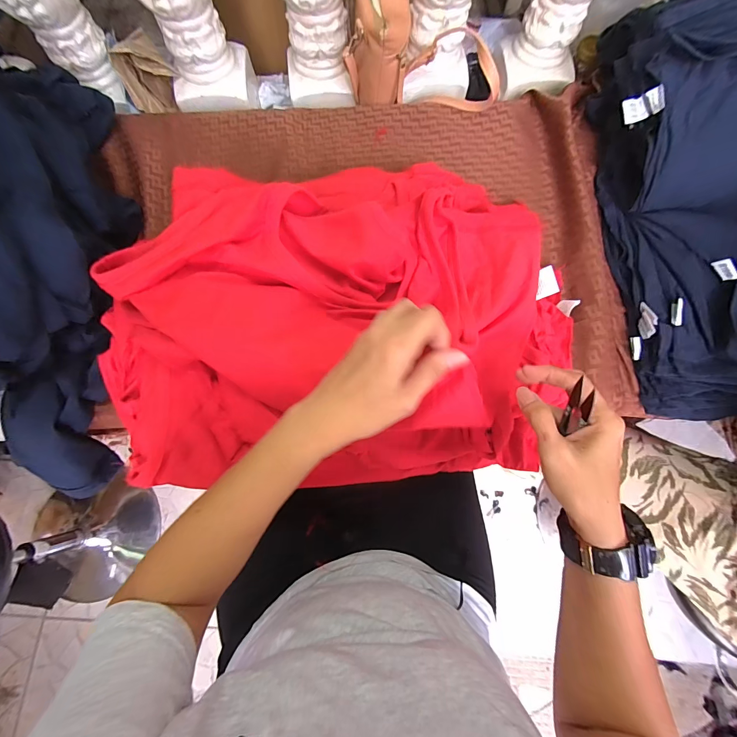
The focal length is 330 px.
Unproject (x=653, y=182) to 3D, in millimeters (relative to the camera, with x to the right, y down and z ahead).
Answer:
(405, -264, 468)

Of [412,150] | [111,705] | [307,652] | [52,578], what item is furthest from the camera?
[52,578]

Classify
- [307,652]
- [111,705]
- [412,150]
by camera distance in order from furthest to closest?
[412,150] > [307,652] > [111,705]

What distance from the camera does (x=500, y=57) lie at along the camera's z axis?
63.8 cm

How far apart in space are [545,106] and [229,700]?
0.844 meters

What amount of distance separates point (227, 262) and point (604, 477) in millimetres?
395

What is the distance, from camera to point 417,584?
0.422m

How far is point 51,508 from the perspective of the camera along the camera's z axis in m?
1.019

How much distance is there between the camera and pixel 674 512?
53.8cm

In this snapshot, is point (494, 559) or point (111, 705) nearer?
point (111, 705)

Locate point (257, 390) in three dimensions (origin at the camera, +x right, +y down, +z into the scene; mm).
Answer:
(-115, 23, 342)

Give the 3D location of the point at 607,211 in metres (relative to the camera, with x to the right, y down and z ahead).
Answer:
(0.383, -0.251, 0.529)

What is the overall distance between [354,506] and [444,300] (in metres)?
0.372

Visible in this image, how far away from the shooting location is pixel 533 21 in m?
0.564

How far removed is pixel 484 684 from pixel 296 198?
468 millimetres

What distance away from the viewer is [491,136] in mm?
572

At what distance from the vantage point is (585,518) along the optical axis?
264 millimetres

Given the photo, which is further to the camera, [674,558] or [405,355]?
[674,558]

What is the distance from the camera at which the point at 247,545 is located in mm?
298

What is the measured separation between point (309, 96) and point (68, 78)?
37.1 cm

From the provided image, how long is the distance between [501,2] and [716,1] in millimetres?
612

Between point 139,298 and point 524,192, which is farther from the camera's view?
point 524,192

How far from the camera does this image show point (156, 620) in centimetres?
24.8
